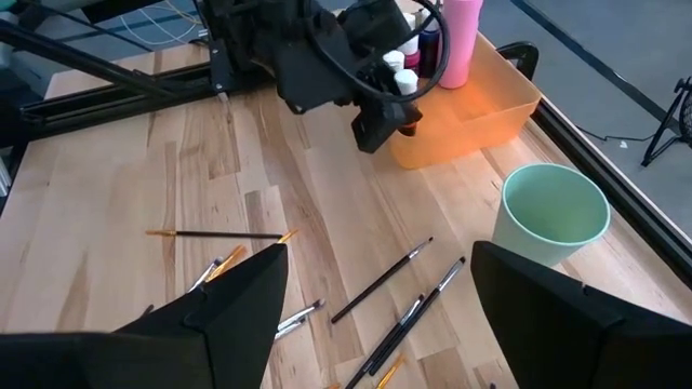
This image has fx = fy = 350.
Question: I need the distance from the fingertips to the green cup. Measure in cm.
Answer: 28.7 centimeters

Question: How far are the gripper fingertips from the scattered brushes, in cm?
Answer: 26.5 centimeters

